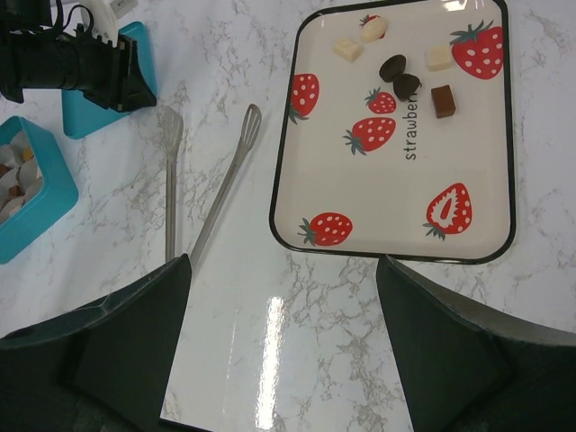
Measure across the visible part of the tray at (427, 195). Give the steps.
Real size: about 26.7 cm
Edge pixels: (282, 131), (511, 131)
Size in the image = 511 - 282 = 229 px
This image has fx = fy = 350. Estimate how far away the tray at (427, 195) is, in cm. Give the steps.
Distance = focal length * real size / size in the image = 350 * 26.7 / 229 = 40.8 cm
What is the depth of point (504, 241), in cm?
35.7
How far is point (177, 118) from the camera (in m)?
0.546
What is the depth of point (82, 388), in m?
0.071
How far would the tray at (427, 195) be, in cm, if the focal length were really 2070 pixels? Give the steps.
Distance = focal length * real size / size in the image = 2070 * 26.7 / 229 = 241.3 cm
